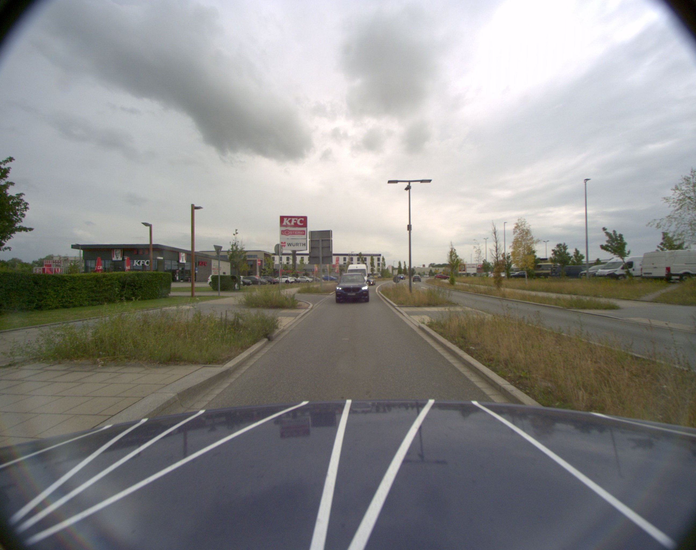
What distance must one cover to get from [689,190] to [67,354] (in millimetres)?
24845

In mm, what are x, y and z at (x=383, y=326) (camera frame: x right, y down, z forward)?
(1073, 1524, 7621)

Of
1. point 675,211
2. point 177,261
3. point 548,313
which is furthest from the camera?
point 177,261

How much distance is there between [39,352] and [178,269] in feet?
165

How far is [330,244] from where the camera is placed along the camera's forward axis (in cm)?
2541

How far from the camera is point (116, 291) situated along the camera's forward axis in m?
11.6

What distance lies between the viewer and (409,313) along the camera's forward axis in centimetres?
971

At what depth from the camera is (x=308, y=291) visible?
67.2ft

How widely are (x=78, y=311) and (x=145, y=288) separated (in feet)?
11.2

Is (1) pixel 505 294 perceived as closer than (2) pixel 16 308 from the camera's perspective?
No

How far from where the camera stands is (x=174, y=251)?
148 feet

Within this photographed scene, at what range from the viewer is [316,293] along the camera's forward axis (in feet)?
66.2

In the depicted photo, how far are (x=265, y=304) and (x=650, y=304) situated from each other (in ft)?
62.4

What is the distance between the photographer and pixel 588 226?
82.6 feet

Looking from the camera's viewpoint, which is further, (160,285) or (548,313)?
(160,285)

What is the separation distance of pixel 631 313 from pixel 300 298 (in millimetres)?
16494

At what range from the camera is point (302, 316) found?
9.67 metres

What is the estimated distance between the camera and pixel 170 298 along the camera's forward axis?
612 inches

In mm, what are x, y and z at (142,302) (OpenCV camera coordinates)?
(-10783, 1282, 12755)

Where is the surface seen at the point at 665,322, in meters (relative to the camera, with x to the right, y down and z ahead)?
(10.71, 1.50, 8.28)

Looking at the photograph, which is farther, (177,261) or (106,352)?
(177,261)

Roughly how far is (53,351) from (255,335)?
10.8 ft

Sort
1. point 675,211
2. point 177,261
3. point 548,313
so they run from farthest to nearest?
1. point 177,261
2. point 675,211
3. point 548,313
